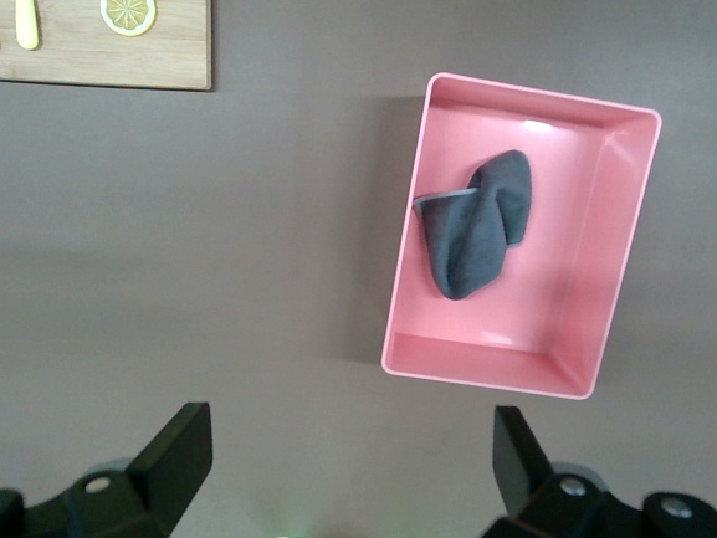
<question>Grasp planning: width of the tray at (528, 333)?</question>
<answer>25.6 centimetres</answer>
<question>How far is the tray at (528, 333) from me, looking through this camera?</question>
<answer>63.0 centimetres</answer>
